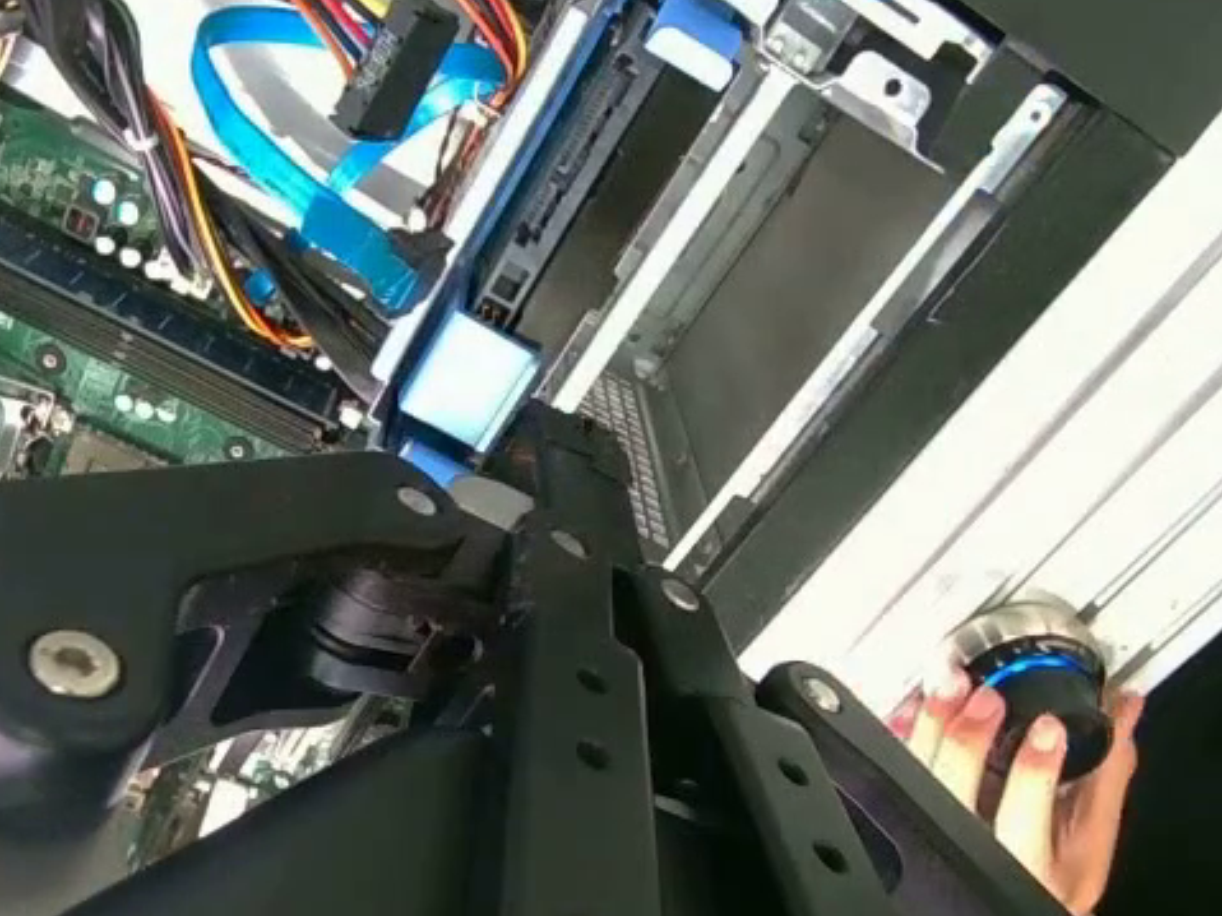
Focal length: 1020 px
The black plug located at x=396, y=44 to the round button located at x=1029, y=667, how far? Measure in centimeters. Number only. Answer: 38
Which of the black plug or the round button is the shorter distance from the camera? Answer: black plug
